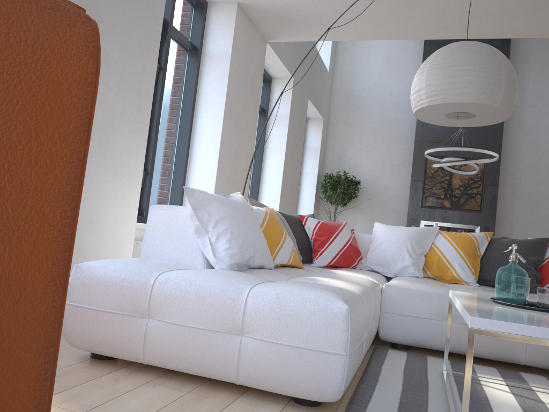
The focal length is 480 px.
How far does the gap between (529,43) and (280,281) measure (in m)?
8.85

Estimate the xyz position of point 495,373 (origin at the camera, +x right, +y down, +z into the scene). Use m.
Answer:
(1.21, 0.92, 2.60)

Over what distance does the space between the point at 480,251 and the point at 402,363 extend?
4.31 ft

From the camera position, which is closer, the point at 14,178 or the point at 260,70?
the point at 14,178

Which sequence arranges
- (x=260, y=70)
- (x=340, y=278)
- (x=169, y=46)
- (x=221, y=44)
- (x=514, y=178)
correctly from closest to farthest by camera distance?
(x=340, y=278) < (x=169, y=46) < (x=221, y=44) < (x=260, y=70) < (x=514, y=178)

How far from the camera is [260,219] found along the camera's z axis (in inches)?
113

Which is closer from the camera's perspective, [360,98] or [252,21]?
[252,21]

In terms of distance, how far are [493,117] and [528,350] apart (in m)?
1.35

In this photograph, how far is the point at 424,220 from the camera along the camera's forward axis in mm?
8729

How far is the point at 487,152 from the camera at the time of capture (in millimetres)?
6417

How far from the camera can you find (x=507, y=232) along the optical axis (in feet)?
28.2

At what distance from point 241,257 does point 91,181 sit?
128 cm

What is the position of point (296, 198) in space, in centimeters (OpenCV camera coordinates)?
(36, -13, 790)

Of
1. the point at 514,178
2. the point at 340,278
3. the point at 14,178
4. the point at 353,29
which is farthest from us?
the point at 514,178

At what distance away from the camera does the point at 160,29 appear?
12.0ft

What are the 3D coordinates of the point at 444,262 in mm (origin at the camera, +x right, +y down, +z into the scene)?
(1240, 412, 3463)

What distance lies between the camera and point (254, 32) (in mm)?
5494

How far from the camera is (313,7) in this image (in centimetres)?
490

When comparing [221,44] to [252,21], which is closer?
[221,44]

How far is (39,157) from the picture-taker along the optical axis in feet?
1.13

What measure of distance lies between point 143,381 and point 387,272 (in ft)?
7.28

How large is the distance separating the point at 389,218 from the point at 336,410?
7724 mm

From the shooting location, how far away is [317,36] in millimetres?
5588
